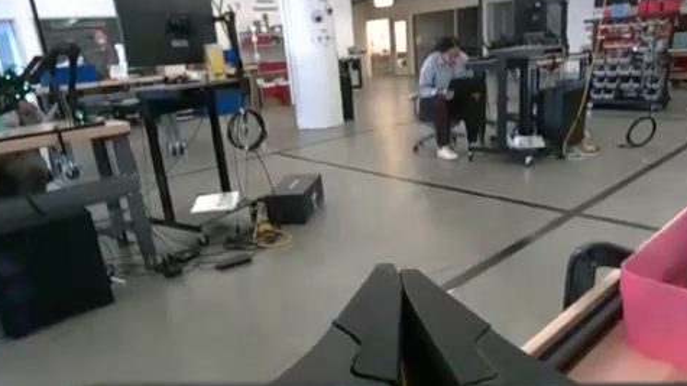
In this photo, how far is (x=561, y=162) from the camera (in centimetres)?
378.1

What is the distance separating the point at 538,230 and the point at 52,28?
517.0cm

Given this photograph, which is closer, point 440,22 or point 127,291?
point 127,291

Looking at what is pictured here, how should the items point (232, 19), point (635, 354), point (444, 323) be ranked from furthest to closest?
point (232, 19) > point (635, 354) > point (444, 323)

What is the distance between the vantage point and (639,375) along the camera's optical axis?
33.3cm

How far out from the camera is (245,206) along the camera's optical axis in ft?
10.436

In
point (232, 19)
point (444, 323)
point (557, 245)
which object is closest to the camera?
point (444, 323)

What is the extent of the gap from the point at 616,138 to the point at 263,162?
3.381m

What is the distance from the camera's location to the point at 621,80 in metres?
5.164

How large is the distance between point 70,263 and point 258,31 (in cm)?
455.4

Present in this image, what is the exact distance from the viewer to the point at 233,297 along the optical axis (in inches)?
89.91

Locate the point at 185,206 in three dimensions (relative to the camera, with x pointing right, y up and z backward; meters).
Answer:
(-1.128, -0.095, -3.382)

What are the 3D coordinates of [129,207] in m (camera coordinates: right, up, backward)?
(-1.166, -0.080, -2.573)

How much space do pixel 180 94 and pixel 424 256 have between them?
1.685 metres

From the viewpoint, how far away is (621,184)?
3156 millimetres

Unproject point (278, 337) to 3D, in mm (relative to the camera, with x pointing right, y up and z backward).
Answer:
(-267, -597, -1922)

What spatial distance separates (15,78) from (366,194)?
2258 mm

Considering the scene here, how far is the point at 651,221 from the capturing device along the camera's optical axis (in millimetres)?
2548

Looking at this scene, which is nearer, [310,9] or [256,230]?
[256,230]

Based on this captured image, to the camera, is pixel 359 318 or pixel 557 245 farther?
pixel 557 245

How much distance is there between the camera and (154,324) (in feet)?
6.913

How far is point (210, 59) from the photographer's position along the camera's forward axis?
2863mm

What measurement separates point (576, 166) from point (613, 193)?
2.057 feet
